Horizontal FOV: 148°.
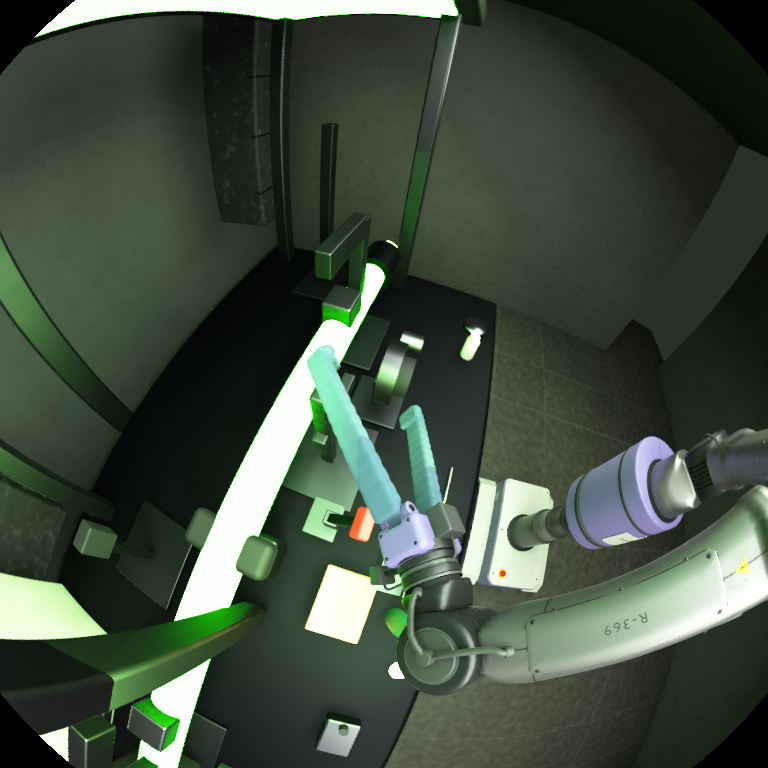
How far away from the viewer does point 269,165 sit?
127.9 centimetres

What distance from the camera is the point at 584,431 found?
192.1cm

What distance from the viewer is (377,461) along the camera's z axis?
32.6cm

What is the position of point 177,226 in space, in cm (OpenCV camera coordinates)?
(-138.2, -105.4, 145.4)

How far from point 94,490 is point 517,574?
1.797m

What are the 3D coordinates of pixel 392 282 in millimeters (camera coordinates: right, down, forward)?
(38, -451, 1268)

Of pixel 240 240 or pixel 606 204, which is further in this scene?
pixel 240 240

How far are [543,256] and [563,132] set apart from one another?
105.9 cm

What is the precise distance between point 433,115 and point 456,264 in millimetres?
1840

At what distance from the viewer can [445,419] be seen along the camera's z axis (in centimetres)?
95.1

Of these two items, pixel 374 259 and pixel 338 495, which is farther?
pixel 374 259

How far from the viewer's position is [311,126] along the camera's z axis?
1.687 metres

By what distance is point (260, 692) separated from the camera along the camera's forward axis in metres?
0.418

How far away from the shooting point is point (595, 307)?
7.227 feet

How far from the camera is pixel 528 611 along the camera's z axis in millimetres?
162

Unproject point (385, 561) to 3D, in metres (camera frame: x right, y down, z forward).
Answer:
(0.002, 0.182, 0.267)

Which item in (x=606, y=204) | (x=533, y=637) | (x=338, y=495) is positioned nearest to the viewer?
(x=533, y=637)

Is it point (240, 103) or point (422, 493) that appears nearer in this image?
point (422, 493)

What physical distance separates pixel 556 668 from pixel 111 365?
7.209 feet

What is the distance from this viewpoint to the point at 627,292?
1938mm

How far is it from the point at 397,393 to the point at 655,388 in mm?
3396

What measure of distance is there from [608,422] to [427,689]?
262.4 centimetres

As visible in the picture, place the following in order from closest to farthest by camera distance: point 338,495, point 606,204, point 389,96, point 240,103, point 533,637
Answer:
point 533,637, point 338,495, point 240,103, point 389,96, point 606,204
